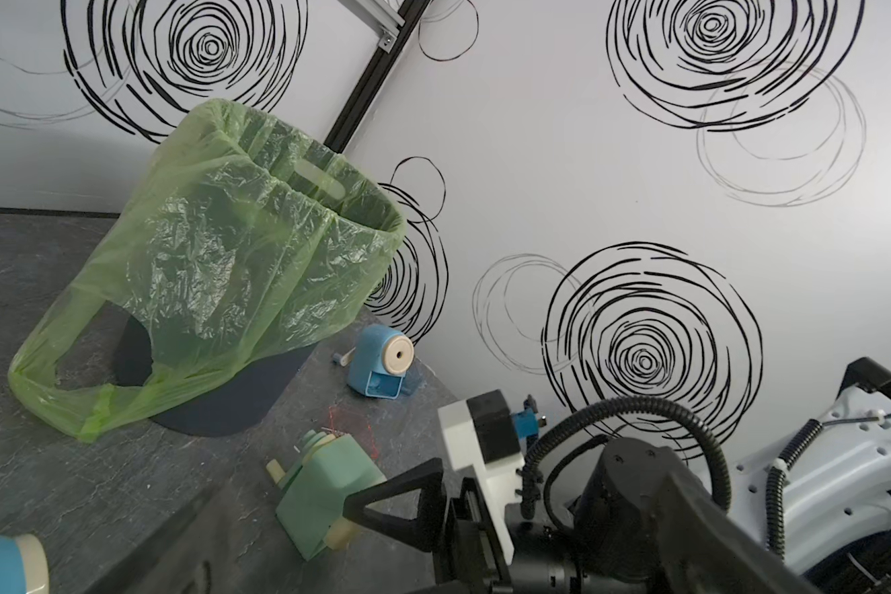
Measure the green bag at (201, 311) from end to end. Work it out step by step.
Physical size: about 29.9 cm
Edge pixels: (125, 423), (318, 142)
Size in the image = sqrt((318 - 125)^2 + (423 - 142)^2) = 341 px
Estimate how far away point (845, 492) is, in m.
0.329
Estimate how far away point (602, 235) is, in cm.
73.0
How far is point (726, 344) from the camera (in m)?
0.669
